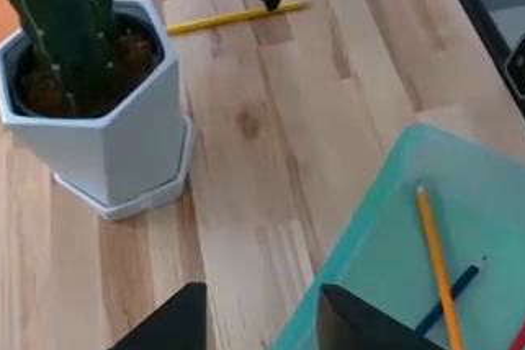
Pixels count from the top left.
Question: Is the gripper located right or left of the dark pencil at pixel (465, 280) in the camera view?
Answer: left

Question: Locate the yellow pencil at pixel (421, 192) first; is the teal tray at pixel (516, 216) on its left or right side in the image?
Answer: right

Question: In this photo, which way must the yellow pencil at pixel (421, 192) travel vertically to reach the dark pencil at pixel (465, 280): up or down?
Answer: down

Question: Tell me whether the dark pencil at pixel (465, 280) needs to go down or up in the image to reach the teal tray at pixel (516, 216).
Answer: up

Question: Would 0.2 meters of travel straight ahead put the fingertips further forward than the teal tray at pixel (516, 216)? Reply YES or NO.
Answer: NO

